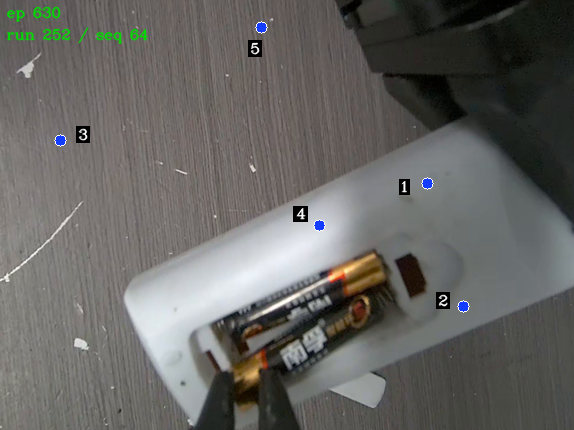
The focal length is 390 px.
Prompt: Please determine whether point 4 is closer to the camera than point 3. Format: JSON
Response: {"value": true}

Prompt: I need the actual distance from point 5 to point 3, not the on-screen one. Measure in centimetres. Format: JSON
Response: {"value_cm": 17.6}

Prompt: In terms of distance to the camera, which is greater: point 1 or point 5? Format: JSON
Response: {"value": "point 5"}

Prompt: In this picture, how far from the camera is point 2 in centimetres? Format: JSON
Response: {"value_cm": 10.6}

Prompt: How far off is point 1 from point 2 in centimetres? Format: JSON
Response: {"value_cm": 3.2}

